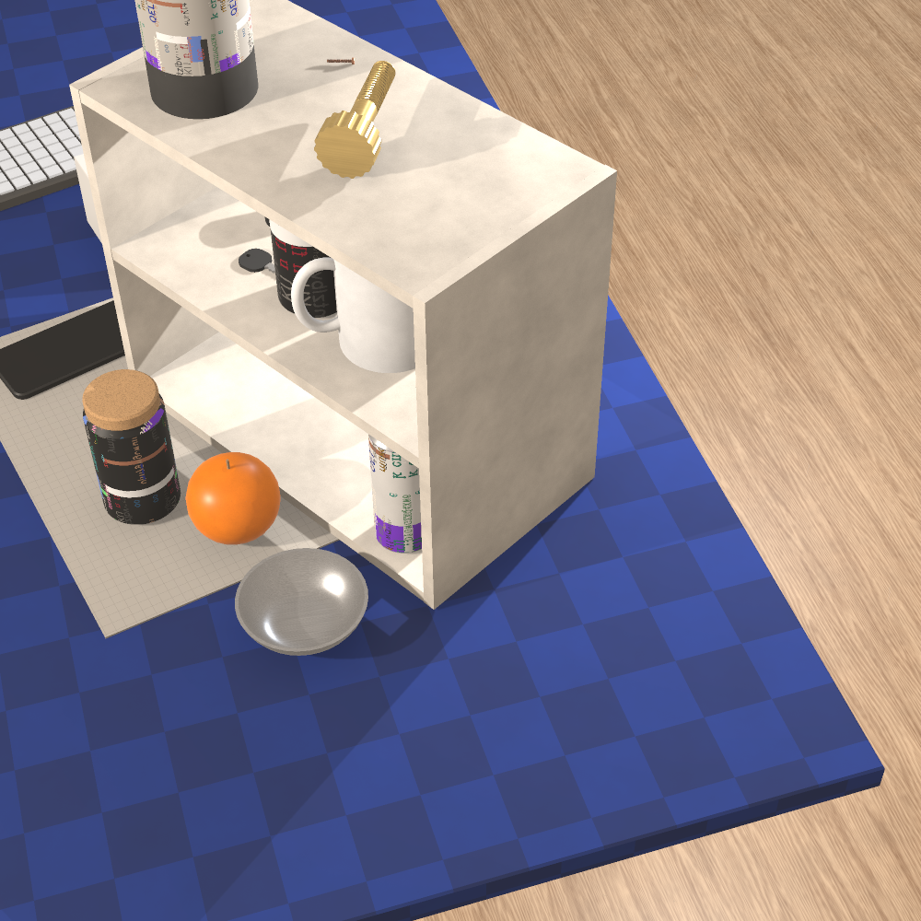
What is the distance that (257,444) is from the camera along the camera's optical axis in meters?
1.529

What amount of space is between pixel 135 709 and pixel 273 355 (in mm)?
311

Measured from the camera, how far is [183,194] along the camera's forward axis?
1.504 metres

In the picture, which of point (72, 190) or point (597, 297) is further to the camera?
point (72, 190)

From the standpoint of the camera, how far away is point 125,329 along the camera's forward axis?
153.9cm

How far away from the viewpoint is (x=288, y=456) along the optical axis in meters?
1.518

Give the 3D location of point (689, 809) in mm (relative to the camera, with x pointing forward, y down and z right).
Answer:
(1269, 269, 176)

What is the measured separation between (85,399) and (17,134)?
1.983ft

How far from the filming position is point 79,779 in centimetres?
129.2

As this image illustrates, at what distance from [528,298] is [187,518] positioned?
1.340 feet

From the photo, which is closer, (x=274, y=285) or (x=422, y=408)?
(x=422, y=408)

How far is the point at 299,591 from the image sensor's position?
1417 millimetres

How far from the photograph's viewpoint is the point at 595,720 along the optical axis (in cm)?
132.7

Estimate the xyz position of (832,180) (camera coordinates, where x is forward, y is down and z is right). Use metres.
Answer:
(2.951, -0.503, 0.666)

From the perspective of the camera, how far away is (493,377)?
1.284 metres

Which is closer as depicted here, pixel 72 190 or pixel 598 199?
pixel 598 199

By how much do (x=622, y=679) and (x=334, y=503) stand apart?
12.14 inches
